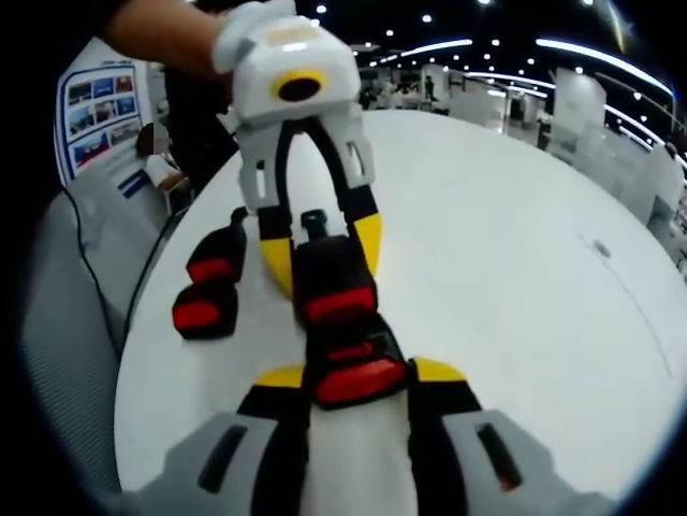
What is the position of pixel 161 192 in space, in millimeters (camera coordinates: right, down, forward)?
(-1347, -499, 1134)

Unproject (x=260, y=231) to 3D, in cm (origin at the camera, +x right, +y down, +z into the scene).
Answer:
(-6.2, -2.2, 14.6)

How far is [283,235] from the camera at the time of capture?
0.149 meters

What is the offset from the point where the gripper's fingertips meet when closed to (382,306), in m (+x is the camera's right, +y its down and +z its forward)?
(0.019, -0.030, 0.035)

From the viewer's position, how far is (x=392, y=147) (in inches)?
18.66

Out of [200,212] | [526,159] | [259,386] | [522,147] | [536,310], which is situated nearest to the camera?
[259,386]

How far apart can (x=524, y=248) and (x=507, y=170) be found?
297 millimetres

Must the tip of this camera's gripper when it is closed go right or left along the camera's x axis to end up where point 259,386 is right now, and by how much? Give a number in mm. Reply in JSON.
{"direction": "left", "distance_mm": 42}

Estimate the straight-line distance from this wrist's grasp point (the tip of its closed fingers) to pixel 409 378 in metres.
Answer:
0.038

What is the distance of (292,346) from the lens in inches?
5.52

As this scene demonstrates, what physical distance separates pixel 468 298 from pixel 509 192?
10.37 inches

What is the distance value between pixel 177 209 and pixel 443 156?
1.721 metres

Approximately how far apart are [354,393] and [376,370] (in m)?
0.016

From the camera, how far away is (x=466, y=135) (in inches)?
24.44

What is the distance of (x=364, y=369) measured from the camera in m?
0.100

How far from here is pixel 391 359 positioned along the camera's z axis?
0.339 ft

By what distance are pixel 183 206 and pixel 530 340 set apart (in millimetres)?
1901

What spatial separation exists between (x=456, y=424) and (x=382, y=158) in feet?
1.448

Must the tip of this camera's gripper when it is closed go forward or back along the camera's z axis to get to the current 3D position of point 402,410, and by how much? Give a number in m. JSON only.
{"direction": "back", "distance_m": 0.020}

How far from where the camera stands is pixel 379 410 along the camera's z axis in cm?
10.7

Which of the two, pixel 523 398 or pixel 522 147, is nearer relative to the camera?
pixel 523 398

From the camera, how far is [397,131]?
2.071 ft

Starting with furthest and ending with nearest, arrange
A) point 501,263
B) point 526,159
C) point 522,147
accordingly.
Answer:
point 522,147 → point 526,159 → point 501,263

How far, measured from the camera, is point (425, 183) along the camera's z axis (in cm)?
31.7

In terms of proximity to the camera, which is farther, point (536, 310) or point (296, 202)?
point (296, 202)

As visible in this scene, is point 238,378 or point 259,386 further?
point 238,378

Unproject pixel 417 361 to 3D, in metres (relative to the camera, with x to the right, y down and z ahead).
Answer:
(0.033, 0.049, 0.101)
